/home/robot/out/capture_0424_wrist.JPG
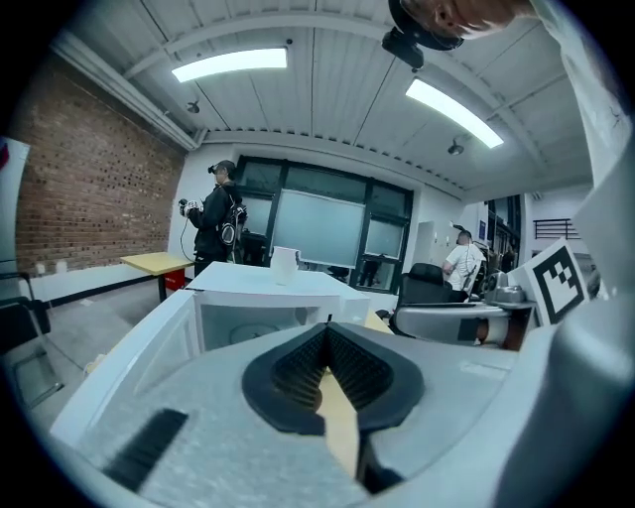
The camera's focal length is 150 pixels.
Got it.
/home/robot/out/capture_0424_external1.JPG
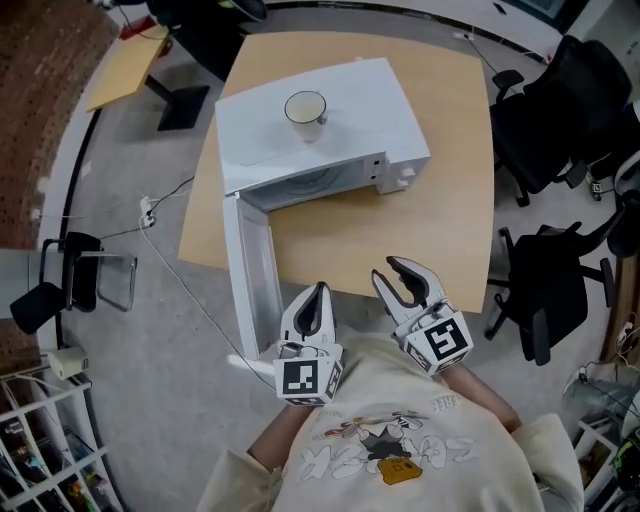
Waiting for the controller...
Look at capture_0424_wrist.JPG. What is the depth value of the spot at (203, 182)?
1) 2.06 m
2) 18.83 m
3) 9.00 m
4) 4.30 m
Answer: 1)
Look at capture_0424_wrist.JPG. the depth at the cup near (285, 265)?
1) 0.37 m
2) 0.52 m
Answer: 1)
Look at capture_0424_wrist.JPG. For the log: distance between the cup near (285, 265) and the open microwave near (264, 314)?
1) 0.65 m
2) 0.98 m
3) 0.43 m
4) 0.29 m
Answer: 4)
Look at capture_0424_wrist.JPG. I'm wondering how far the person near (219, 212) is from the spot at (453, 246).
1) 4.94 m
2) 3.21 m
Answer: 2)
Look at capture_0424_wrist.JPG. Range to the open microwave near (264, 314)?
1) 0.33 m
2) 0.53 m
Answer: 2)
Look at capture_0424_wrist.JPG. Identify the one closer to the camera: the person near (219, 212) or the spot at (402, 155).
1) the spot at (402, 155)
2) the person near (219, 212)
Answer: 2)
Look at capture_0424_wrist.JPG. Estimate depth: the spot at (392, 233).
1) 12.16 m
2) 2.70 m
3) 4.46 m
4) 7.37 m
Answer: 2)
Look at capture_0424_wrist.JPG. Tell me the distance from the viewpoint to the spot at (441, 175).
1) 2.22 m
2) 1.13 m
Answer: 1)
